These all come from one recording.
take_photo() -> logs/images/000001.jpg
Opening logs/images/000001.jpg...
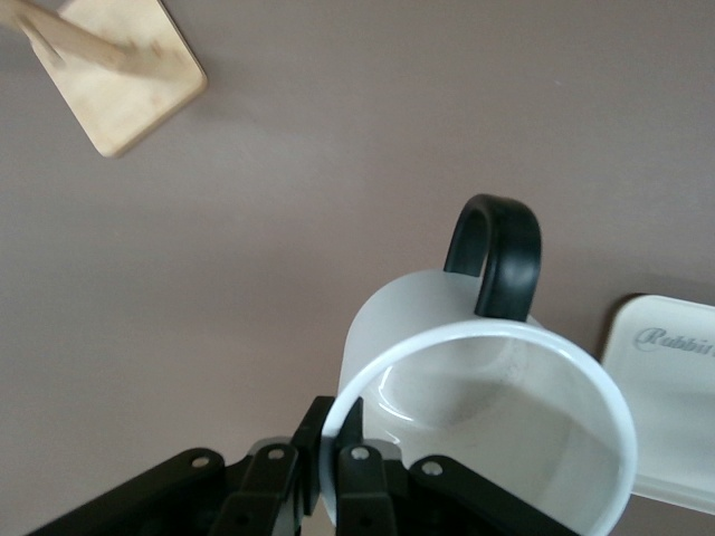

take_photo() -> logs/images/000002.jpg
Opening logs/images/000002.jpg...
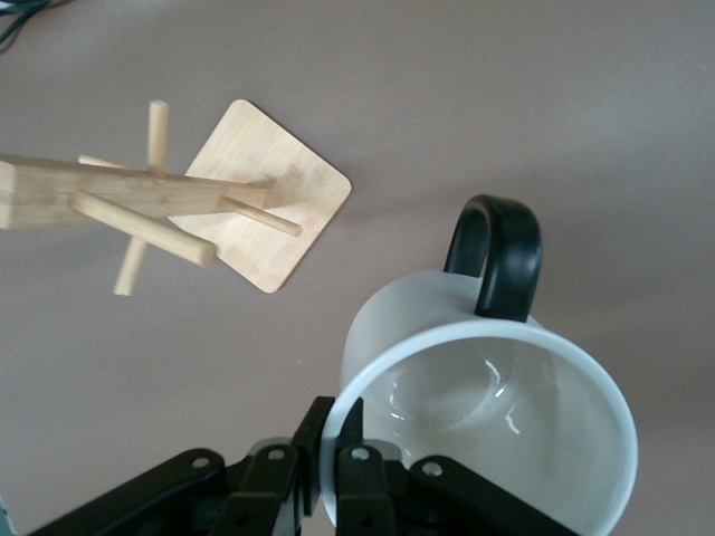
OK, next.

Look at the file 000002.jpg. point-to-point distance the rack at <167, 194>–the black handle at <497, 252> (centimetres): 22.3
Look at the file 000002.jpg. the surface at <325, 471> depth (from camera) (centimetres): 13.2
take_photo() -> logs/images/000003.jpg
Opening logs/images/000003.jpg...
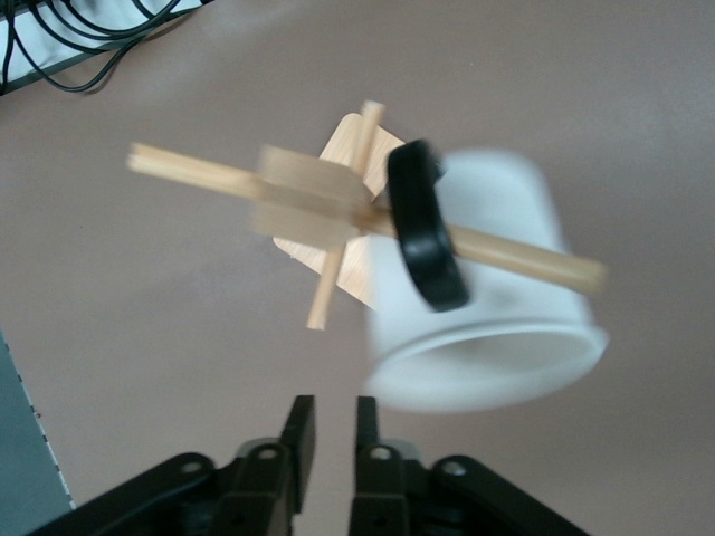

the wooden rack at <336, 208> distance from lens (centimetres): 12.8
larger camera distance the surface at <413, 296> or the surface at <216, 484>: surface at <413, 296>
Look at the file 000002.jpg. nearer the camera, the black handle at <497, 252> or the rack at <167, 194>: black handle
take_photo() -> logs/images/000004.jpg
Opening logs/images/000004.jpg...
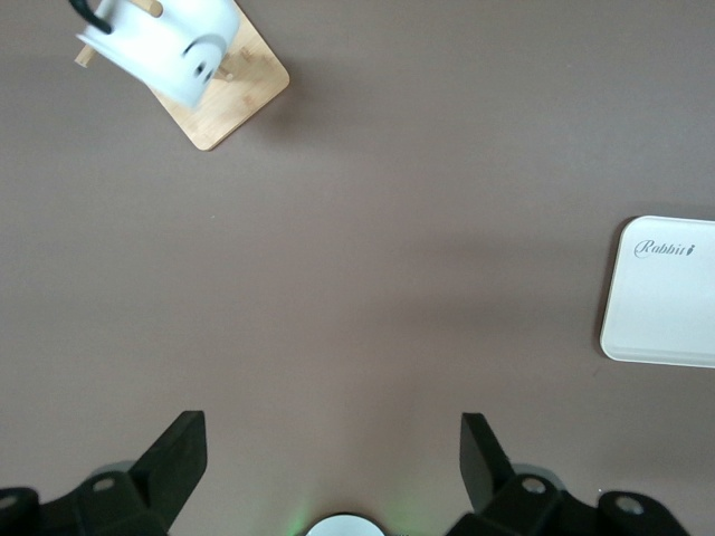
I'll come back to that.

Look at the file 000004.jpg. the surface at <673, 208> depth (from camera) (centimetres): 62.2
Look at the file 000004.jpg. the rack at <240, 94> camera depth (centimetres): 57.9
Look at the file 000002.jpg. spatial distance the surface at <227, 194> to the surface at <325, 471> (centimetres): 29.0
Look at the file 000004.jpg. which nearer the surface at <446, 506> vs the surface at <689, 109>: surface at <689, 109>
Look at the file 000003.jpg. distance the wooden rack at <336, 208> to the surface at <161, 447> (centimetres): 50.0
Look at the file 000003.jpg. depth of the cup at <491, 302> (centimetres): 15.6
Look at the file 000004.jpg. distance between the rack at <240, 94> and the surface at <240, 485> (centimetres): 60.3
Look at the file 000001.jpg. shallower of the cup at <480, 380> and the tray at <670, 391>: cup
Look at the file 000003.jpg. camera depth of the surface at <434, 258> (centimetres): 12.7
